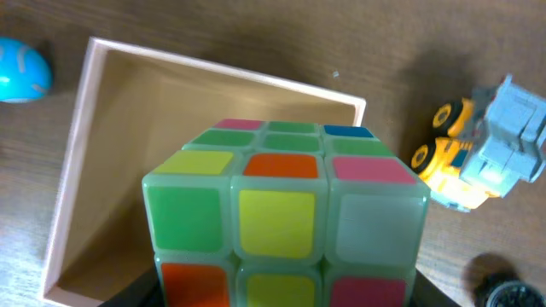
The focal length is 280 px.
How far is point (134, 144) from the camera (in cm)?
26.2
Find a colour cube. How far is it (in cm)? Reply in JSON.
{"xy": [285, 199], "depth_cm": 5.4}
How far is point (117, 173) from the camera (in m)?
0.245
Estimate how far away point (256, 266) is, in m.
0.061
